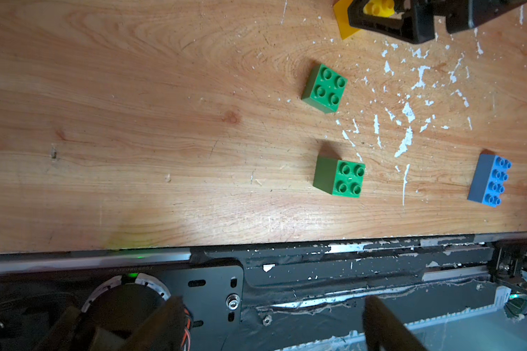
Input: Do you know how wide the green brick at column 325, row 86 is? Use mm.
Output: 35 mm
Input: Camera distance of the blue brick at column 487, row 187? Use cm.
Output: 31.4 cm
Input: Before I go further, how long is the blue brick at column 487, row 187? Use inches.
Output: 2.5 in
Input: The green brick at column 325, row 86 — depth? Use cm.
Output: 22.0 cm
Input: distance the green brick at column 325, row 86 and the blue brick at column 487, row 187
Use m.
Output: 0.271 m
